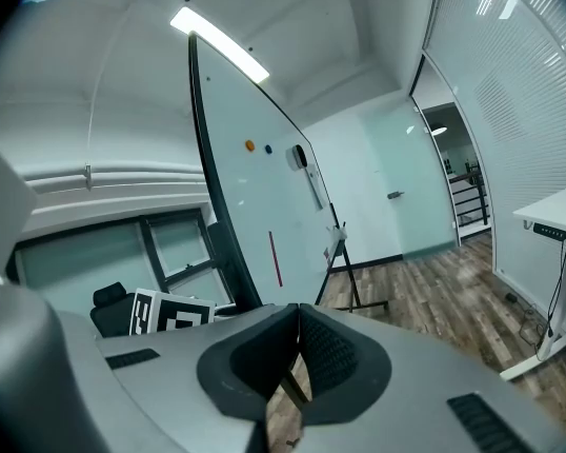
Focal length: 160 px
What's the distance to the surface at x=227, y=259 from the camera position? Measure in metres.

approx. 0.25 m

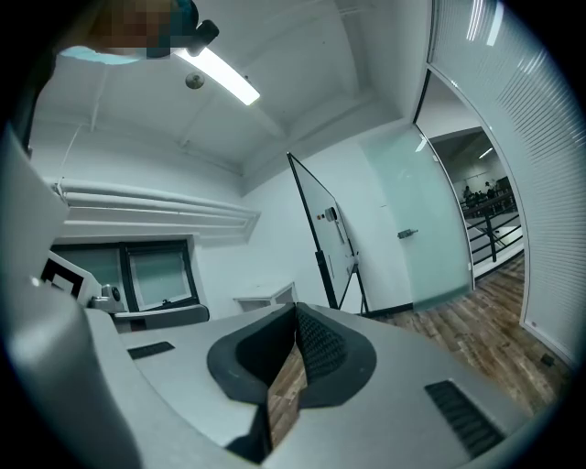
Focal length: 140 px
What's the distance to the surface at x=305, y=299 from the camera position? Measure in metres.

approx. 2.08 m

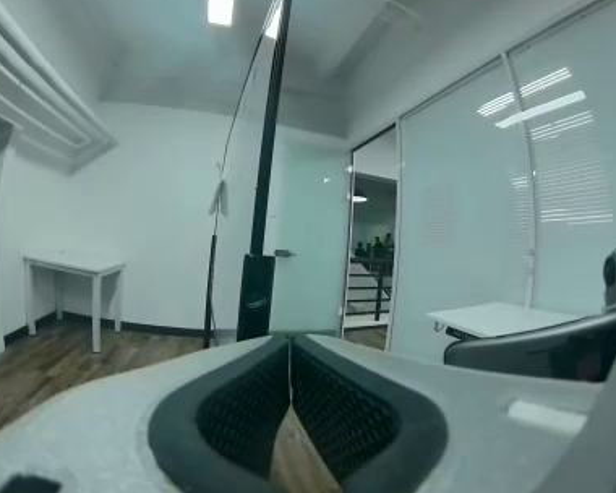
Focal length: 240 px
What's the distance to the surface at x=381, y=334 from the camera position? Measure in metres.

approx. 3.18 m

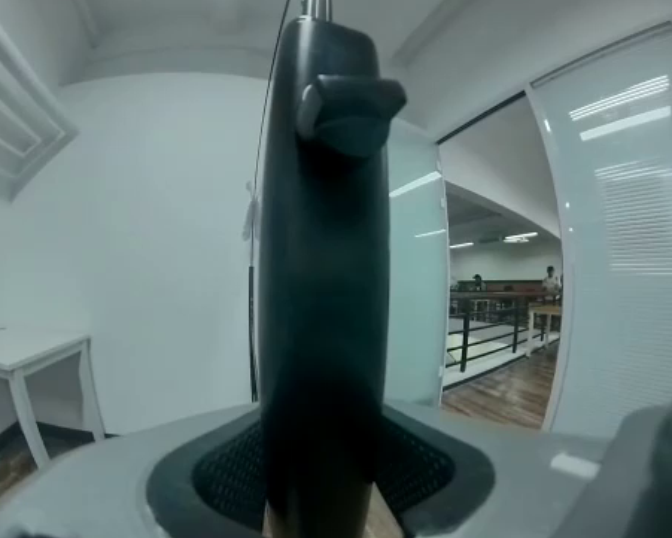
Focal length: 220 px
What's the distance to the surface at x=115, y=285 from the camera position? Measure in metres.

approx. 0.94 m

